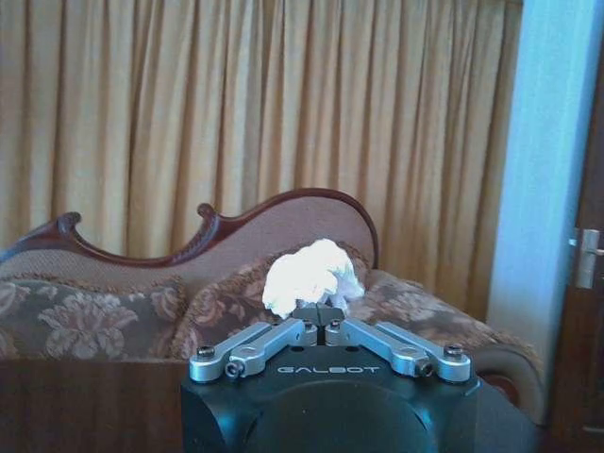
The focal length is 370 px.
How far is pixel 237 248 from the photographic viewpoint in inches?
64.37

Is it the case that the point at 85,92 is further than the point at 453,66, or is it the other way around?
the point at 453,66

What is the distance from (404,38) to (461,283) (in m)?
1.62

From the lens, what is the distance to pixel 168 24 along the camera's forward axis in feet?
6.72

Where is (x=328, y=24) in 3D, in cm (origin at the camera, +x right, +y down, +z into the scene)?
(18.6, -122.5, 219.4)

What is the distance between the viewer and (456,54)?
2319 millimetres

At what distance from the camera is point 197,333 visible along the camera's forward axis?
1358 millimetres

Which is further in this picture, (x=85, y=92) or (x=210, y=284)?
(x=85, y=92)

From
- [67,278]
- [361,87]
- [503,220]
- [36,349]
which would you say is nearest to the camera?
[36,349]

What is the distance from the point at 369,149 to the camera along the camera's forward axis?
7.523 ft

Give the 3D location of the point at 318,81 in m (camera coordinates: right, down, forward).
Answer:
(0.125, -0.886, 2.217)

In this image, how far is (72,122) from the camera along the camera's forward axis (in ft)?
6.63

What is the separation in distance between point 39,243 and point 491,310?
7.336 feet

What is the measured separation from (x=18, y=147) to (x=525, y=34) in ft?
9.02

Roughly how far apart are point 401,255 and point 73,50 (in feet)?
7.37

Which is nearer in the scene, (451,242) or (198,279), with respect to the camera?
(198,279)

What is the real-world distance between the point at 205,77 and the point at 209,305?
4.486 ft

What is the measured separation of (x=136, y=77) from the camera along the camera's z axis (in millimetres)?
2035

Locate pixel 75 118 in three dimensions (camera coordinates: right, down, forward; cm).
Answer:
(-122.5, -61.0, 202.2)

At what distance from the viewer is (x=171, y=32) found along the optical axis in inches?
80.90

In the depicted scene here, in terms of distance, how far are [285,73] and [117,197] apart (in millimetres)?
1201

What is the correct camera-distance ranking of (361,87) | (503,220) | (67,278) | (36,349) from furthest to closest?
(361,87), (503,220), (67,278), (36,349)

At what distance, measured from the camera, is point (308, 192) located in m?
1.72
